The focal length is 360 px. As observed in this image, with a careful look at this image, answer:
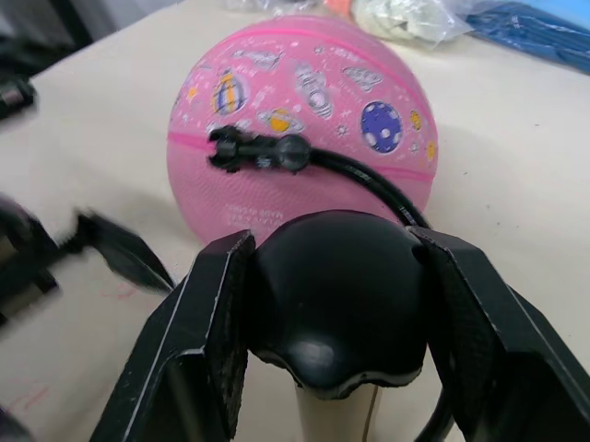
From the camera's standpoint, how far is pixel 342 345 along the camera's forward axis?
6.7 centimetres

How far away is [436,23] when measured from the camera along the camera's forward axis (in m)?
0.45

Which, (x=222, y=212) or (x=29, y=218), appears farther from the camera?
(x=222, y=212)

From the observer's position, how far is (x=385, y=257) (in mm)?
78

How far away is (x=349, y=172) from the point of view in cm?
14.6

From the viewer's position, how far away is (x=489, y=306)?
0.06m

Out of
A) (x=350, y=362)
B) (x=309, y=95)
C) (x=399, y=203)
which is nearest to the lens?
(x=350, y=362)

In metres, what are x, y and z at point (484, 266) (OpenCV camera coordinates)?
(0.037, 0.009, 0.070)

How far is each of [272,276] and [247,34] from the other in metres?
0.17

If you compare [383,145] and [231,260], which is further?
[383,145]

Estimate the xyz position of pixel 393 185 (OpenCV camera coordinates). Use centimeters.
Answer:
(3.8, -1.3, 13.9)

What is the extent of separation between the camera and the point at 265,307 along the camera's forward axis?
76mm

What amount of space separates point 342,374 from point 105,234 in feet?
0.56

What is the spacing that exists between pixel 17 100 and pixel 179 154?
8.3 centimetres

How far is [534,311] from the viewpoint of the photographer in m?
0.06

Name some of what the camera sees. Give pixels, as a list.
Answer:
- needle [241, 152]

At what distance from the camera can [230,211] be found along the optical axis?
0.645ft

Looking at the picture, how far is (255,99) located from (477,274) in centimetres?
14.8
